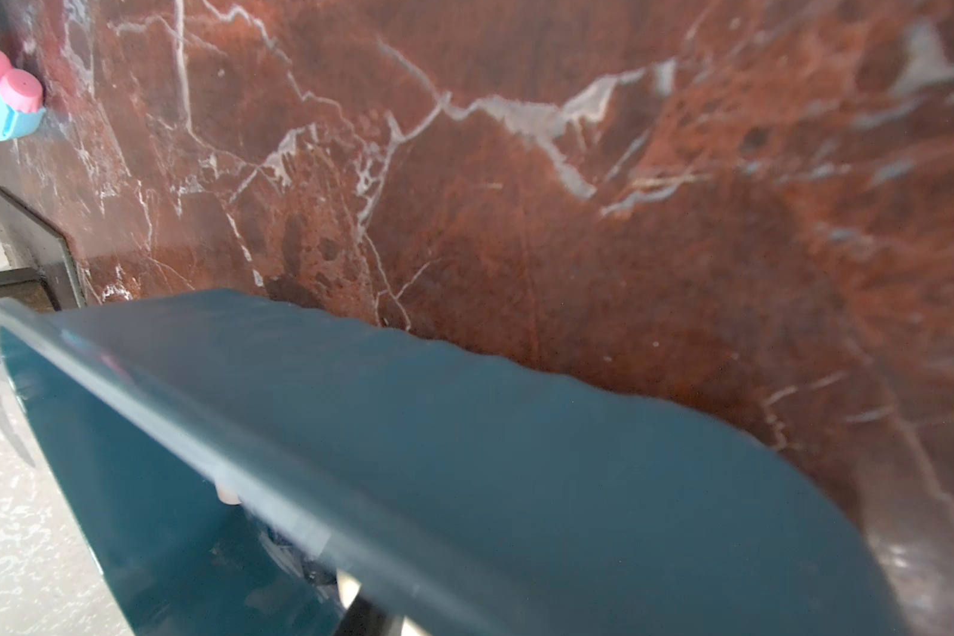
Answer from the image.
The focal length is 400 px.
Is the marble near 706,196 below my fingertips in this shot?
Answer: no
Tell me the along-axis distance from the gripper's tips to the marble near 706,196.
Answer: 0.9 centimeters
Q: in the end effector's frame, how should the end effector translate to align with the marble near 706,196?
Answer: 4.1 centimeters to the right; 7.8 centimeters up
